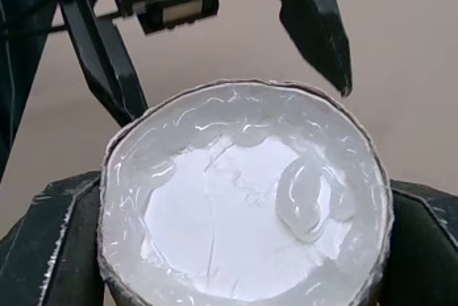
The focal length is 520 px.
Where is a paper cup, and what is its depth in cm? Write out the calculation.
Pixel: (248, 198)
Endpoints: (99, 245), (385, 250)
Size in the image = sqrt((385 - 99)^2 + (250 - 245)^2) = 286 px
Real size: about 4.6 cm
Distance from the camera = focal length * real size / size in the image = 520 * 4.6 / 286 = 8.4 cm
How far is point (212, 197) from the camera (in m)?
0.091
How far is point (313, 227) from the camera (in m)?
0.086
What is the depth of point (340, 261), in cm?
8.2
